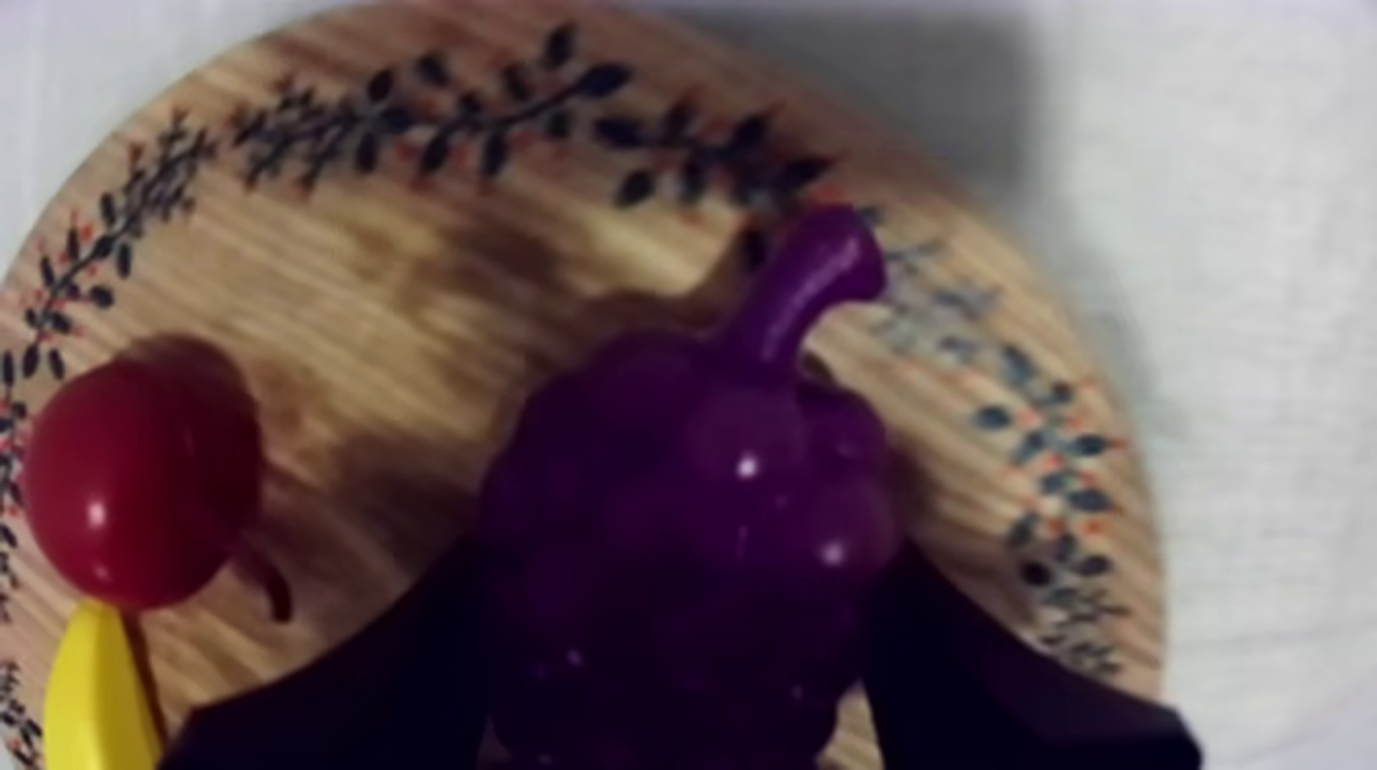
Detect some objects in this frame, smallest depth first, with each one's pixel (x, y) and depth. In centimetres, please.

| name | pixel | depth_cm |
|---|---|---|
| red toy apple | [140, 480] | 10.6 |
| yellow toy banana | [97, 703] | 13.0 |
| round wooden board | [398, 222] | 13.0 |

